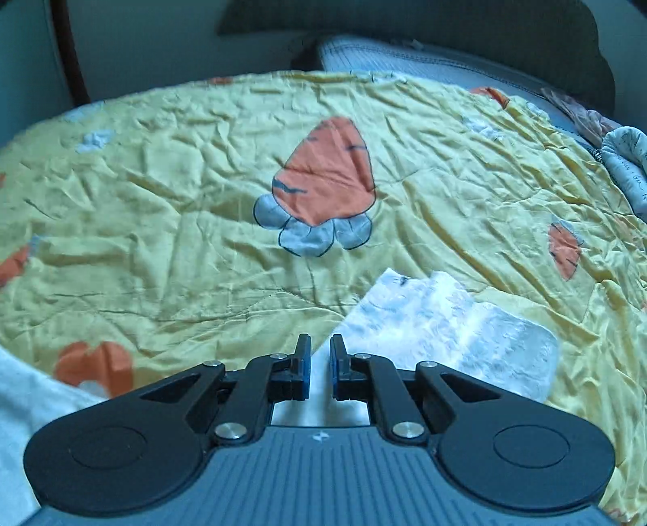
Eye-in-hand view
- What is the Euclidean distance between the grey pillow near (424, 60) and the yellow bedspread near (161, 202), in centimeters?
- roughly 86.1cm
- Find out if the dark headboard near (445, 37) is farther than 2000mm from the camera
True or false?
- false
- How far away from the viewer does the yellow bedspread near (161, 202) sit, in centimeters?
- roughly 23.9cm
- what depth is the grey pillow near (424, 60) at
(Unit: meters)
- roughly 0.706m
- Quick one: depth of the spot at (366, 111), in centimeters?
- roughly 36.1cm
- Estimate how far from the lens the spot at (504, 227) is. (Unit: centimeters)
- roughly 23.9cm
